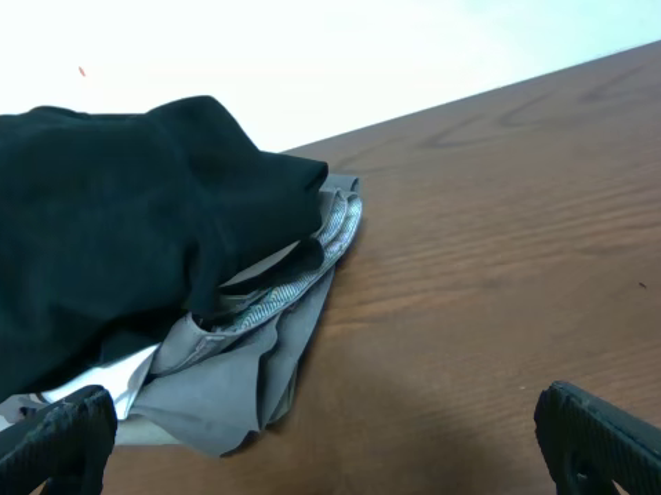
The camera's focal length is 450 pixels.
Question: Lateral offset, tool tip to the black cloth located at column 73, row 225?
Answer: Left: 11.7cm

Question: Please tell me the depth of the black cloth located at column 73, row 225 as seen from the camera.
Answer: 20.7cm

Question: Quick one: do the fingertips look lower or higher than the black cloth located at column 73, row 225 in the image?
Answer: Lower

